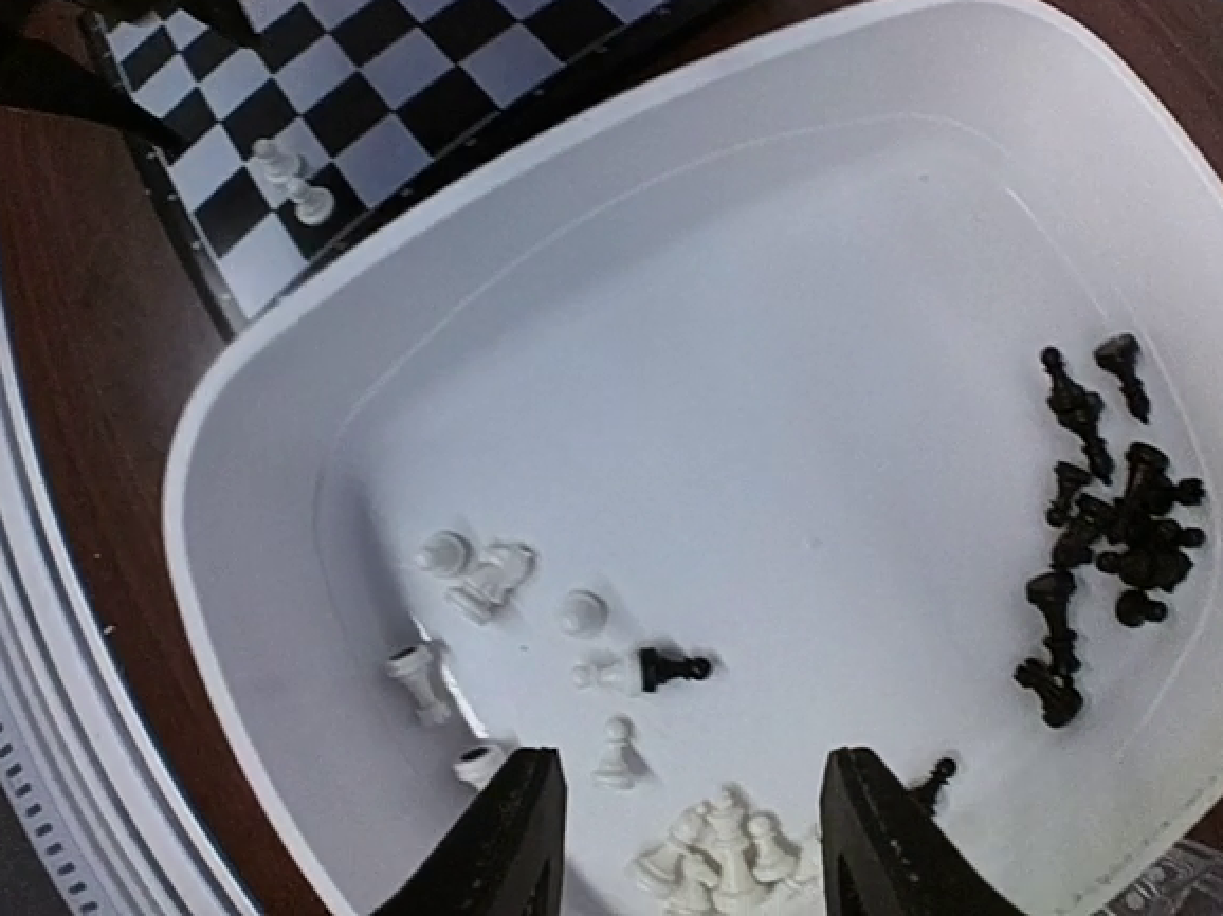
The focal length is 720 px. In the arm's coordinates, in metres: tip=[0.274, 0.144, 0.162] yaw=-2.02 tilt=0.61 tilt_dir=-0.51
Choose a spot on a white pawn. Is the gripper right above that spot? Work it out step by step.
White pawn: pixel (612, 773)
Spot straight below the gripper: (674, 645)
Offset right in the picture: about -0.022 m
Offset up in the picture: about -0.046 m
Picture right, in the arm's axes = (cos(yaw), sin(yaw)) = (cos(-2.02), sin(-2.02)) = (-0.434, -0.901)
Picture up, in the arm's axes = (-sin(yaw), cos(yaw)) = (0.901, -0.434)
Move = offset right * picture right + offset up * picture up = -0.022 * (-0.434, -0.901) + (-0.046) * (0.901, -0.434) = (-0.032, 0.040) m
Target = tip + move = (0.274, 0.144) + (-0.032, 0.040) = (0.242, 0.184) m
Distance to move = sqrt((-0.032)^2 + 0.040^2) = 0.051 m
Lined up (within 0.02 m)? 0.051 >= 0.02, so no
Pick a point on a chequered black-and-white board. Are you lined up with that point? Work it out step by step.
Chequered black-and-white board: pixel (432, 28)
Spot straight below the gripper: (674, 645)
Offset right in the picture: about -0.101 m
Offset up in the picture: about 0.244 m
Picture right, in the arm's axes = (cos(yaw), sin(yaw)) = (cos(-2.02), sin(-2.02)) = (-0.434, -0.901)
Picture up, in the arm's axes = (-sin(yaw), cos(yaw)) = (0.901, -0.434)
Move = offset right * picture right + offset up * picture up = -0.101 * (-0.434, -0.901) + 0.244 * (0.901, -0.434) = (0.264, -0.015) m
Target = tip + move = (0.274, 0.144) + (0.264, -0.015) = (0.538, 0.129) m
Distance to move = sqrt(0.264^2 + (-0.015)^2) = 0.264 m
Lined up (within 0.02 m)? 0.264 >= 0.02, so no
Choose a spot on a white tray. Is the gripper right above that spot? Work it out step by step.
White tray: pixel (705, 350)
Spot straight below the gripper: (674, 645)
Offset right in the picture: about 0.012 m
Offset up in the picture: about 0.104 m
Picture right, in the arm's axes = (cos(yaw), sin(yaw)) = (cos(-2.02), sin(-2.02)) = (-0.434, -0.901)
Picture up, in the arm's axes = (-sin(yaw), cos(yaw)) = (0.901, -0.434)
Move = offset right * picture right + offset up * picture up = 0.012 * (-0.434, -0.901) + 0.104 * (0.901, -0.434) = (0.088, -0.056) m
Target = tip + move = (0.274, 0.144) + (0.088, -0.056) = (0.362, 0.088) m
Distance to move = sqrt(0.088^2 + (-0.056)^2) = 0.104 m
Lined up (within 0.02 m)? 0.104 >= 0.02, so no
